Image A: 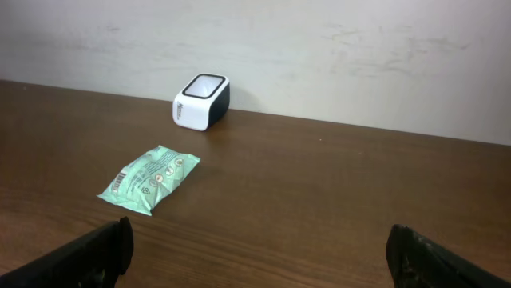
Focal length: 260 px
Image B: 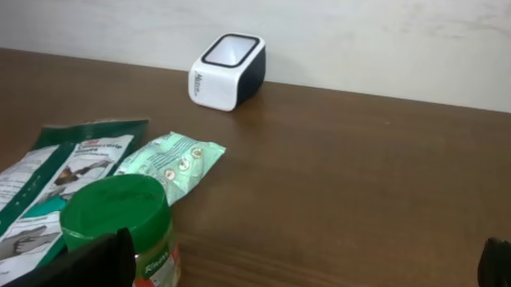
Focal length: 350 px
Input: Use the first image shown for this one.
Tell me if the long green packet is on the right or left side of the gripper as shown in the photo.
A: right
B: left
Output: B: left
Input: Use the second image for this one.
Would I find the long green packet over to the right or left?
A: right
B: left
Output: B: left
